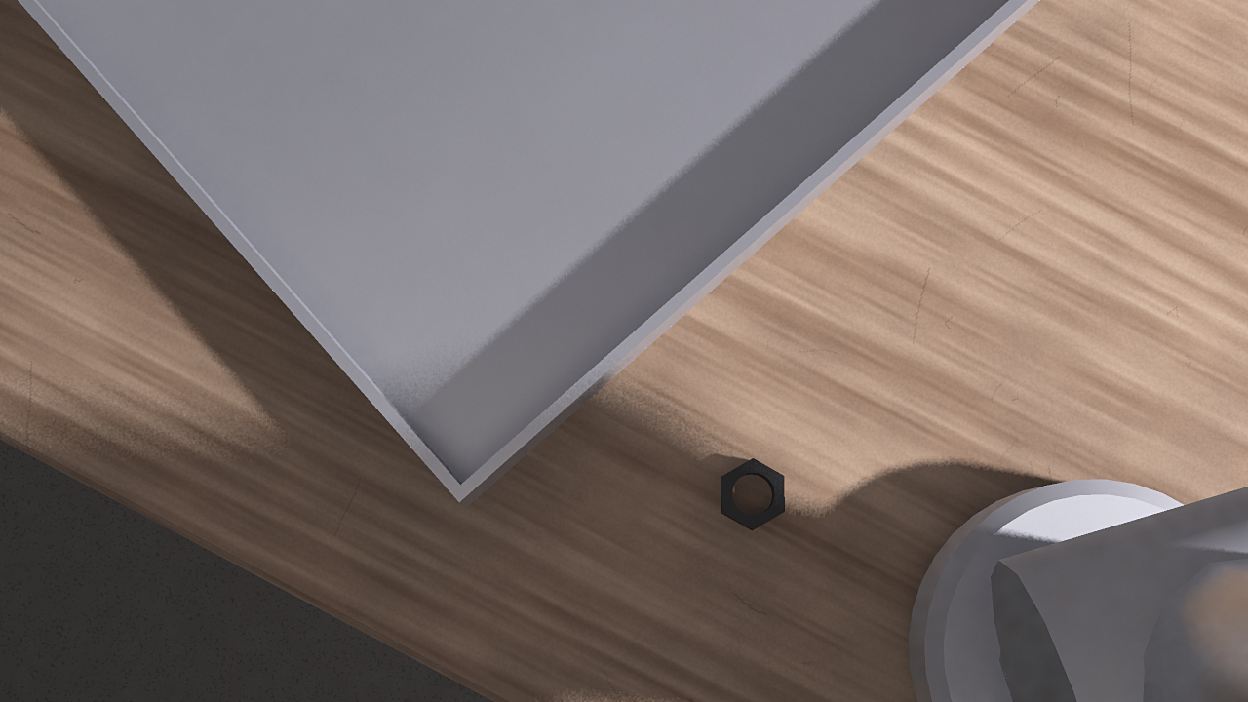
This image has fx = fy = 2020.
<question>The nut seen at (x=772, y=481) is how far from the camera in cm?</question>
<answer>That's 52.0 centimetres.</answer>
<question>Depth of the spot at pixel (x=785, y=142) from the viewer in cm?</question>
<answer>It's 53.6 centimetres away.</answer>
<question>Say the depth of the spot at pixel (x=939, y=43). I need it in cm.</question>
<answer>Roughly 53.9 centimetres from the viewpoint.</answer>
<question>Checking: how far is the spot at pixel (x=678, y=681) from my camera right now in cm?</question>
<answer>Close to 52.2 centimetres.</answer>
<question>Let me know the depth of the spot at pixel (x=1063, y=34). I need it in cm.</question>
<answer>It's roughly 54.3 centimetres from the lens.</answer>
